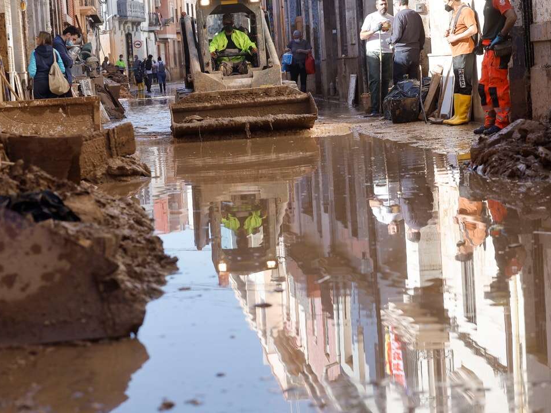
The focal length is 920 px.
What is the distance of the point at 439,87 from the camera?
1446 cm

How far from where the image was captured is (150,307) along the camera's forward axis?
14.1 ft

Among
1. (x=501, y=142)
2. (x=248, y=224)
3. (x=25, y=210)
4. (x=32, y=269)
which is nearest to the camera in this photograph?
(x=32, y=269)

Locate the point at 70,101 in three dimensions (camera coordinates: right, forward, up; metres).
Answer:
(-2.53, 11.24, 1.29)

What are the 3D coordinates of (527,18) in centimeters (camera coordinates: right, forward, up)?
(308, 1133, 230)

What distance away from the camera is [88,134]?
871cm

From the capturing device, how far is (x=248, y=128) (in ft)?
42.8

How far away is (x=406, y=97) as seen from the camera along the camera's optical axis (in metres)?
14.6

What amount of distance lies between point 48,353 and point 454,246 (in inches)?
104

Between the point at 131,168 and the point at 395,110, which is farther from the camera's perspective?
the point at 395,110

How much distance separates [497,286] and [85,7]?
38.7m

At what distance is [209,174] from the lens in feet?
29.8

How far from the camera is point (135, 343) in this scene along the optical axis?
377cm

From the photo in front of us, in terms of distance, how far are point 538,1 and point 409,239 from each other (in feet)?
21.1

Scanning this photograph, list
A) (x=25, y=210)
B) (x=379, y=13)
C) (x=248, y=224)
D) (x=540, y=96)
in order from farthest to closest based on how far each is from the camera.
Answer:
(x=379, y=13) → (x=540, y=96) → (x=248, y=224) → (x=25, y=210)

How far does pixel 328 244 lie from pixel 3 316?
236 cm

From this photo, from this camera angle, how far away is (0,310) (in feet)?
12.2

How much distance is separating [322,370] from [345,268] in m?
1.55

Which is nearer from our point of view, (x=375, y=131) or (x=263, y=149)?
(x=263, y=149)

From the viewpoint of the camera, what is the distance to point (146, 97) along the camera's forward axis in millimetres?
35586

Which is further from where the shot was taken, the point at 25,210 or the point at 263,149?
the point at 263,149

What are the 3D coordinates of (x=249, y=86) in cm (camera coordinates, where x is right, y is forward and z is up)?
(-42, 1469, 193)

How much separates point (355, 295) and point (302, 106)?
31.3 feet
